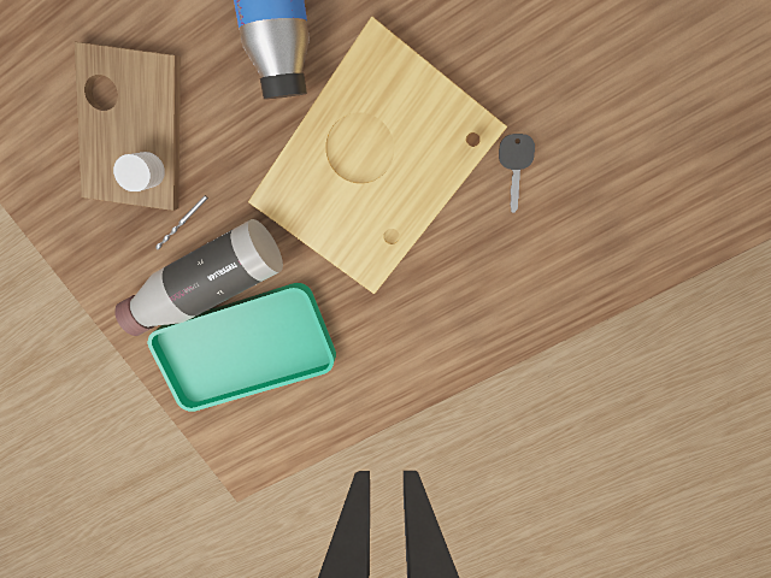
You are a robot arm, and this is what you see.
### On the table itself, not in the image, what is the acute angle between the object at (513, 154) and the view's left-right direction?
89 deg.

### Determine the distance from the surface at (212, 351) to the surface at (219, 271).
10 centimeters.

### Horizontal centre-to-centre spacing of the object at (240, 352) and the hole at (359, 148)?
19 centimeters.

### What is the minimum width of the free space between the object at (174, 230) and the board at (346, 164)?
3 centimeters.

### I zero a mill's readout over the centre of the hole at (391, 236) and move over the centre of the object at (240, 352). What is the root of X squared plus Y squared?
16 centimeters.

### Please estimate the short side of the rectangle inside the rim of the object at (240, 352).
7 centimeters.

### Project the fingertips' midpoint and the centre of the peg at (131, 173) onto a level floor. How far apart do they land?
20 centimeters.

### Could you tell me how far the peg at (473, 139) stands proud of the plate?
1 centimeter.

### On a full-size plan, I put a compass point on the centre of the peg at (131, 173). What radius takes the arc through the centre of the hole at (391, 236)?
19 centimeters.

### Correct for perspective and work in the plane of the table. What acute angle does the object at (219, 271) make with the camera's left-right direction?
28 deg.

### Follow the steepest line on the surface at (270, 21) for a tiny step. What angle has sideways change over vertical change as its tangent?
80 deg.

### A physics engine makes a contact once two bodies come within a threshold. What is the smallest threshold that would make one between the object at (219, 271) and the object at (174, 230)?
2 centimeters.

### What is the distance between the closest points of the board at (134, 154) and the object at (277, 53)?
5 centimeters.

